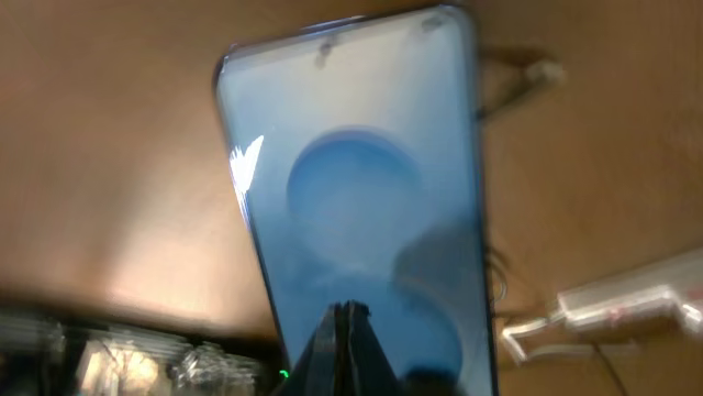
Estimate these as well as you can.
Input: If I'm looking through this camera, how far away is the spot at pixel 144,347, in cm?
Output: 40.2 centimeters
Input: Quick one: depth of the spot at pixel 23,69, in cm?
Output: 15.1 centimeters
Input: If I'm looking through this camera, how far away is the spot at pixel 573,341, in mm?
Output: 617 millimeters
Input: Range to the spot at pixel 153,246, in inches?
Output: 10.6 inches
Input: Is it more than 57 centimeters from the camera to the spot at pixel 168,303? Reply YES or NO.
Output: NO
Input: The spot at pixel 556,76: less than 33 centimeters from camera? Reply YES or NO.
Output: YES
